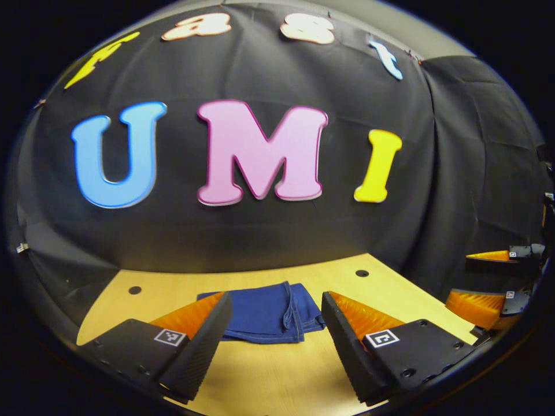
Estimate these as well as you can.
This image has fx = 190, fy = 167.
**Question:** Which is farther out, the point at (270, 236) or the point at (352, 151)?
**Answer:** The point at (270, 236)

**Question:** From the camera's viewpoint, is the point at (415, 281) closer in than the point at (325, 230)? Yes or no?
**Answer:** No

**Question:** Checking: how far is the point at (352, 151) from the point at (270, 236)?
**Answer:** About 0.364 m

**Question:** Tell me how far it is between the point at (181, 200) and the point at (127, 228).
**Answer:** About 0.221 m

